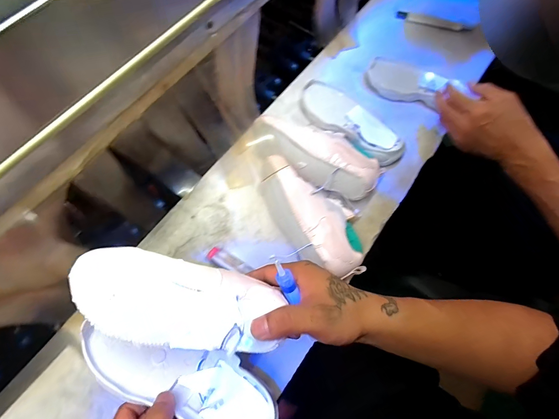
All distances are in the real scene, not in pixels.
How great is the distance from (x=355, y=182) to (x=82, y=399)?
1.566 feet

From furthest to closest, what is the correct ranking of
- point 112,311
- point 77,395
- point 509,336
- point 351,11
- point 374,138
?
1. point 351,11
2. point 374,138
3. point 77,395
4. point 509,336
5. point 112,311

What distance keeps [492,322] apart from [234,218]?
0.362 m

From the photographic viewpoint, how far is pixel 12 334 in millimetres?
467

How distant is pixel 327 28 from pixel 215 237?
461mm

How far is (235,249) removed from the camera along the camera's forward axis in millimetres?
484

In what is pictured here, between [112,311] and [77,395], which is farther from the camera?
[77,395]

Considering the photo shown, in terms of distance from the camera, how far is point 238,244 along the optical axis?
490 millimetres

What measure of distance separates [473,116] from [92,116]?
47.8 centimetres

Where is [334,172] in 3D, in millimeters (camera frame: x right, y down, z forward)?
(85, -56, 480)

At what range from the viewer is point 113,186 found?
434 mm

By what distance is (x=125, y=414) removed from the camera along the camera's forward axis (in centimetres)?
32.3

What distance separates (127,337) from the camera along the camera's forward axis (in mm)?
281

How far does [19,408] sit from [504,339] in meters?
0.581

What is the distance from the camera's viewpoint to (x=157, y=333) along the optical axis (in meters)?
0.285

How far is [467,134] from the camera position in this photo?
0.461 m

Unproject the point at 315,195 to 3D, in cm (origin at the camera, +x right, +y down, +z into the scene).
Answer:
(5.3, -2.1, 46.0)

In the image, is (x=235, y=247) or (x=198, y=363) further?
(x=235, y=247)

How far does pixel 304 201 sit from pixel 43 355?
43.4 cm

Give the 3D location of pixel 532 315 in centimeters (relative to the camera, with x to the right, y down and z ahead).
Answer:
(27.1, 11.4, 33.4)

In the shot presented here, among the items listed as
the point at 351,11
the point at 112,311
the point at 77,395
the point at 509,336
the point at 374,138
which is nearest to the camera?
the point at 112,311

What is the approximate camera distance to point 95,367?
1.074ft

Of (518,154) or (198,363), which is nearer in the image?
(198,363)
